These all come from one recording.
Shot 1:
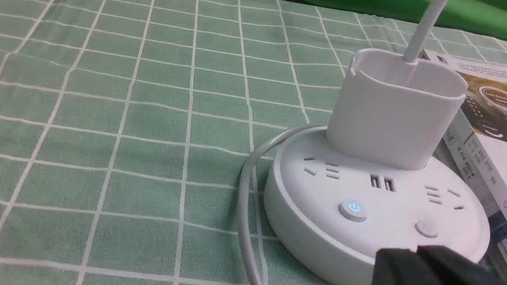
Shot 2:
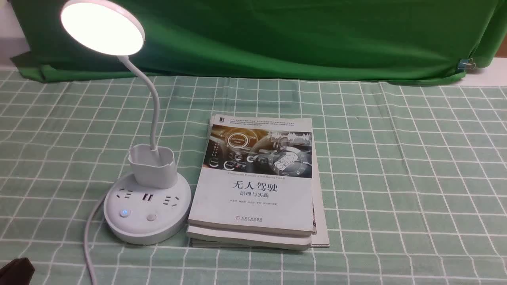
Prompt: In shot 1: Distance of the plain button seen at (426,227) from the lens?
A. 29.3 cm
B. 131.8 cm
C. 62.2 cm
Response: A

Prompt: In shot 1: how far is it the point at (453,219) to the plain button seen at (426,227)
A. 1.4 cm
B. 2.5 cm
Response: B

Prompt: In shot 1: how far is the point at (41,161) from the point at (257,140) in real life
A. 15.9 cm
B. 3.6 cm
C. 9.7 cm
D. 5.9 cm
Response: A

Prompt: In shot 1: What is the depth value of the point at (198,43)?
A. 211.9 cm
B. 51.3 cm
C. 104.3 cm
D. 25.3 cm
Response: B

